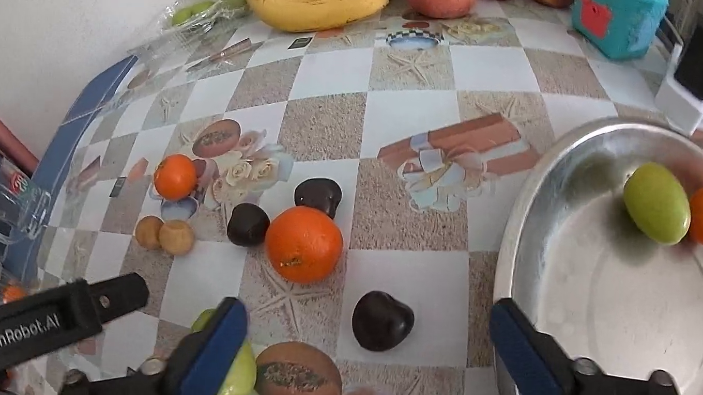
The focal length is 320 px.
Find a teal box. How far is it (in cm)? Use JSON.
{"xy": [600, 15], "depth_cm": 18.5}
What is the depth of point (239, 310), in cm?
10.2
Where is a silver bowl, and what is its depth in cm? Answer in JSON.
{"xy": [621, 300], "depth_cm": 12.9}
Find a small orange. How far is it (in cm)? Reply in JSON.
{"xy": [302, 241], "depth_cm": 14.8}
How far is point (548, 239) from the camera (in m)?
0.148
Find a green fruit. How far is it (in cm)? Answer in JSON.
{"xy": [239, 383], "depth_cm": 12.8}
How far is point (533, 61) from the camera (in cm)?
21.7
